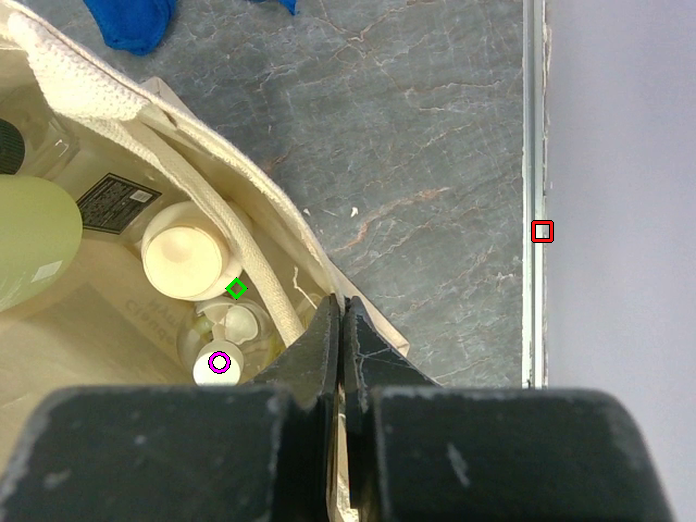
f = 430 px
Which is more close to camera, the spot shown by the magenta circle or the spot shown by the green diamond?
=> spot shown by the magenta circle
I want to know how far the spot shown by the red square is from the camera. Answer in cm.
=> 48.0
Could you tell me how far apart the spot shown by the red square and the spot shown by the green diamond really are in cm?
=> 34.9
